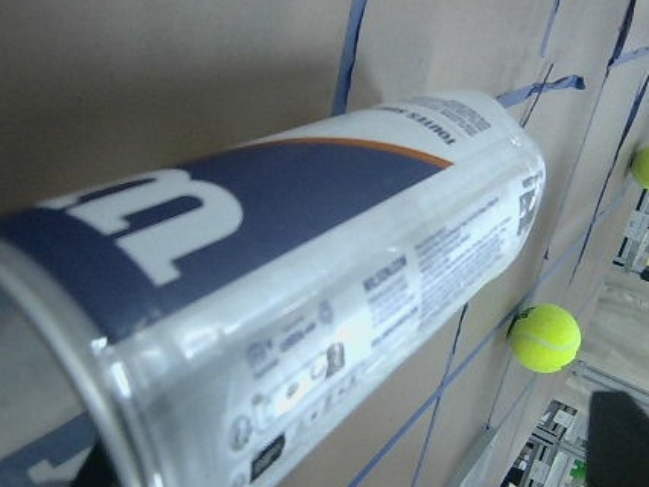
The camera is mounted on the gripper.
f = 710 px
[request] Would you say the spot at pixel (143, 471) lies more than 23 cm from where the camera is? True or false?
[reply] false
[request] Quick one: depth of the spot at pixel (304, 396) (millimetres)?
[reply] The spot at pixel (304, 396) sits about 136 mm away.
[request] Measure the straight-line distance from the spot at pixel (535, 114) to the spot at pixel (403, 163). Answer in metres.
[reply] Roughly 0.337 m in a straight line.
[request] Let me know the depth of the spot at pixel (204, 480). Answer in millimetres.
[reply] It's 115 mm away.
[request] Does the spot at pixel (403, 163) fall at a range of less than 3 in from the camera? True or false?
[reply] false
